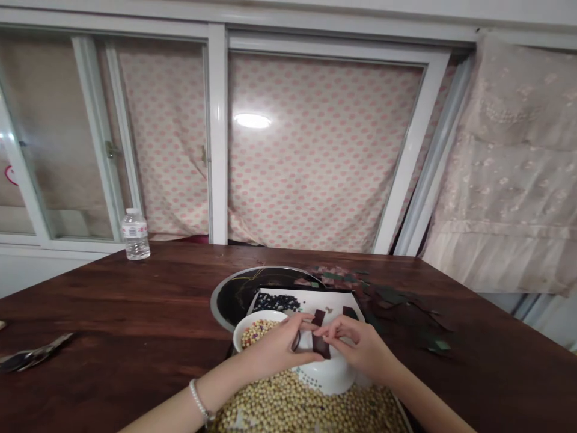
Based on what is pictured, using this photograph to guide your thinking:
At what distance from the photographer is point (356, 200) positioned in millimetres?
842

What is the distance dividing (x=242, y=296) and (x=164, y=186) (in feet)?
2.258

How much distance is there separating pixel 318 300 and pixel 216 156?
715 millimetres

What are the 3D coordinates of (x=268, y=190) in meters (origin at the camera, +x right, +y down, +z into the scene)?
(-0.083, -0.144, 0.814)

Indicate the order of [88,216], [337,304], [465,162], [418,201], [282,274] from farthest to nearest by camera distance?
[88,216], [418,201], [465,162], [282,274], [337,304]

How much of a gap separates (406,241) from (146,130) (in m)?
1.256

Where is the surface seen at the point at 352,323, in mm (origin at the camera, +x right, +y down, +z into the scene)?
(98, 215, 282)

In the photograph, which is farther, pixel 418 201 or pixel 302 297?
pixel 418 201

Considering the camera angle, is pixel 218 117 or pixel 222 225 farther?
pixel 222 225

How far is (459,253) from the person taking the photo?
810 millimetres

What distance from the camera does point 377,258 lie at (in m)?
0.836

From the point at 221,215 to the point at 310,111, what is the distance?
25.60 inches

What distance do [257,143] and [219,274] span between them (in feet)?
2.173

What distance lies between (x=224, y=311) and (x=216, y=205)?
0.523 meters

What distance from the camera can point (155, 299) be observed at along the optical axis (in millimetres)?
449

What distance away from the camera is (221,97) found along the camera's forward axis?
0.666m

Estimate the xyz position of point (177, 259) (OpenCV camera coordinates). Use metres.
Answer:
(-0.388, 0.201, 0.668)

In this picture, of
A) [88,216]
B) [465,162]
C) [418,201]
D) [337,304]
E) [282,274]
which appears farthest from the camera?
[88,216]

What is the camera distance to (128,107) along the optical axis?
2.439ft

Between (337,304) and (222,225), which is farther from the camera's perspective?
(222,225)

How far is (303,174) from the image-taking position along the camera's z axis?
802 millimetres

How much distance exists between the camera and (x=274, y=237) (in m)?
0.901

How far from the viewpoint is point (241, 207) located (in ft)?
2.774
